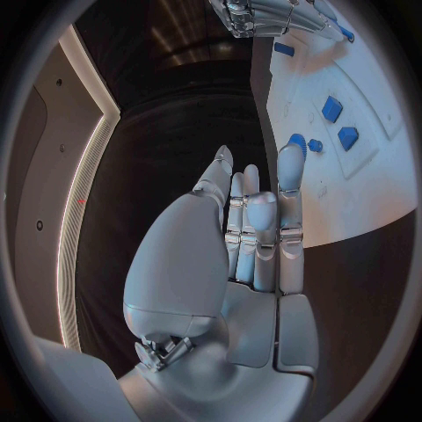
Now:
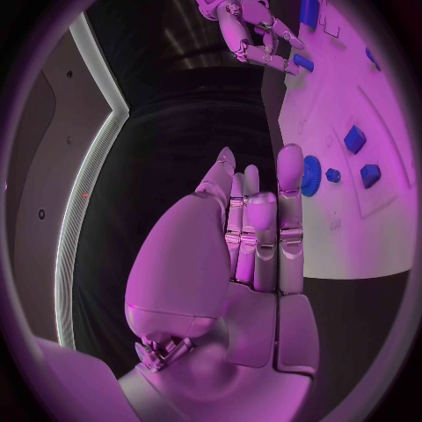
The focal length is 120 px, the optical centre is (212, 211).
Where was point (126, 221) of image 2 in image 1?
[123, 221]
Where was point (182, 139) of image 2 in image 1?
[174, 135]
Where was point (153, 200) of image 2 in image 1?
[149, 198]
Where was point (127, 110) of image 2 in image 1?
[118, 112]
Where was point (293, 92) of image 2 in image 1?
[277, 78]
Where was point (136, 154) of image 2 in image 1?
[130, 154]
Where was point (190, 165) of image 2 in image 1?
[183, 160]
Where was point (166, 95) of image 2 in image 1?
[156, 93]
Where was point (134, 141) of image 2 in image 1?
[126, 141]
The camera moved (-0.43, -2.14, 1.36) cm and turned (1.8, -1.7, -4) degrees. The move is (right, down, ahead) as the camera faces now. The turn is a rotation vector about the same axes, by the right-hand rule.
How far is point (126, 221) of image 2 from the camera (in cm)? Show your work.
Same point in image 1: (123, 221)
Lens distortion: too large to triangulate
Estimated depth ~ 79.0 cm
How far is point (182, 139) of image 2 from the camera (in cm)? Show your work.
Same point in image 1: (174, 135)
Lens distortion: too large to triangulate
Estimated depth ~ 90.3 cm
